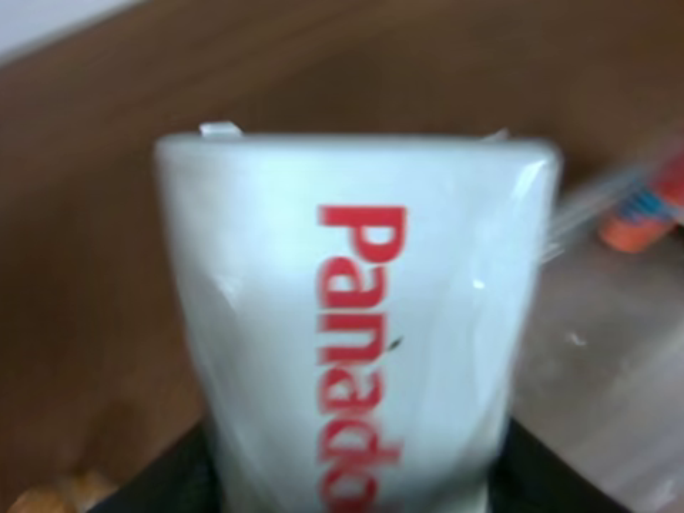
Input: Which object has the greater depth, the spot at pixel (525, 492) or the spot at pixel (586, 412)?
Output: the spot at pixel (586, 412)
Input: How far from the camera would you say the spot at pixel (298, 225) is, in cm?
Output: roughly 6.1 cm
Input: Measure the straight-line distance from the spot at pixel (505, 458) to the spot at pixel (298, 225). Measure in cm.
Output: roughly 4.7 cm
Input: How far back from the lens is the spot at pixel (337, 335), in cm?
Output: roughly 6.3 cm
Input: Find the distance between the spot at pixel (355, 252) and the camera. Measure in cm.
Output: roughly 6.1 cm
